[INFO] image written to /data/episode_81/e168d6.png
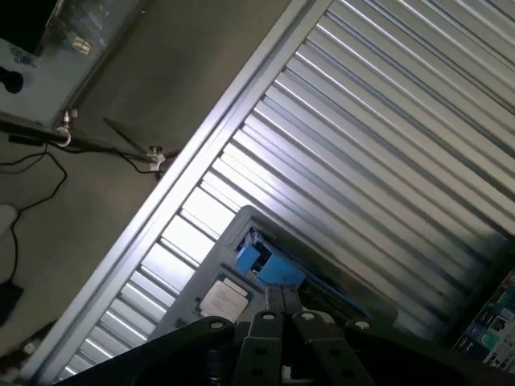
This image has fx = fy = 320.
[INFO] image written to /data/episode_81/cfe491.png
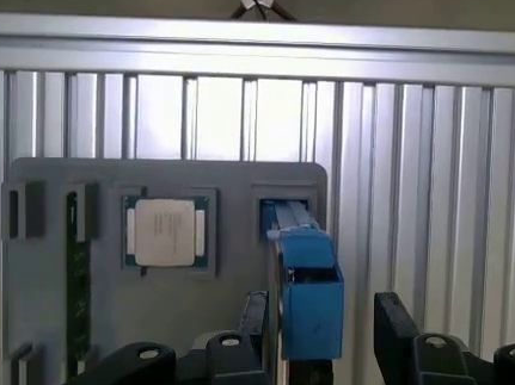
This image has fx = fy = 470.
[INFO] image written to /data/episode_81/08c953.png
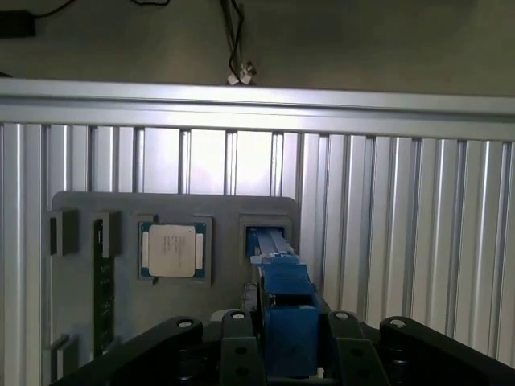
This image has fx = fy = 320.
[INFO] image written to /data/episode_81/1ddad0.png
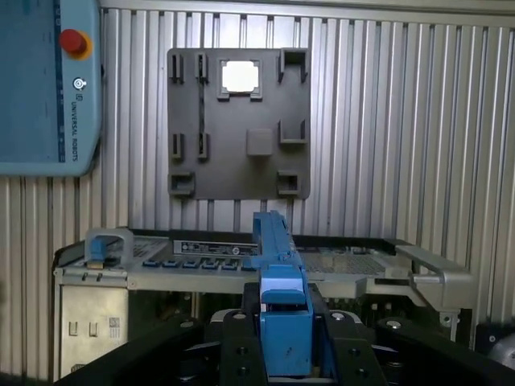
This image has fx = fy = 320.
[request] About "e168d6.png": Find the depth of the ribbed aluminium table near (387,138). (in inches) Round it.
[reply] Roughly 14 inches.
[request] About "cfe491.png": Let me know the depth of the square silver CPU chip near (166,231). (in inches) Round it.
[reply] It's roughly 12 inches from the lens.
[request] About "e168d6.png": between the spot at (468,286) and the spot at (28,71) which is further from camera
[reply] The spot at (28,71) lies farther out.
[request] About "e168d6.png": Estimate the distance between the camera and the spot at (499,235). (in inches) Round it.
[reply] It's 14 inches away.
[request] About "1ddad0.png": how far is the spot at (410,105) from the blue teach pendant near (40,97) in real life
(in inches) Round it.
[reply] Approximately 20 inches.
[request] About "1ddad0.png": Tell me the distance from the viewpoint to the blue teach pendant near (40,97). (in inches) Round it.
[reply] Roughly 17 inches from the viewpoint.
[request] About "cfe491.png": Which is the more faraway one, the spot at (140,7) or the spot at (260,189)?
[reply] That would be the spot at (140,7).
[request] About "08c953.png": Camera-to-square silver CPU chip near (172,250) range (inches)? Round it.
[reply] Approximately 10 inches.
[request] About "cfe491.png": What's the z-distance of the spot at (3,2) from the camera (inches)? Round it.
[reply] I'd estimate 45 inches.
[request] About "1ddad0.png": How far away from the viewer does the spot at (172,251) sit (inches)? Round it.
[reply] About 18 inches from the camera.
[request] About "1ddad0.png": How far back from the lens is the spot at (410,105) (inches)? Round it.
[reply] Looks like 18 inches.
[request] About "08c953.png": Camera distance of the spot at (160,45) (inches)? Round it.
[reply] Roughly 43 inches.
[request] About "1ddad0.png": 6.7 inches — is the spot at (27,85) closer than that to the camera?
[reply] nope
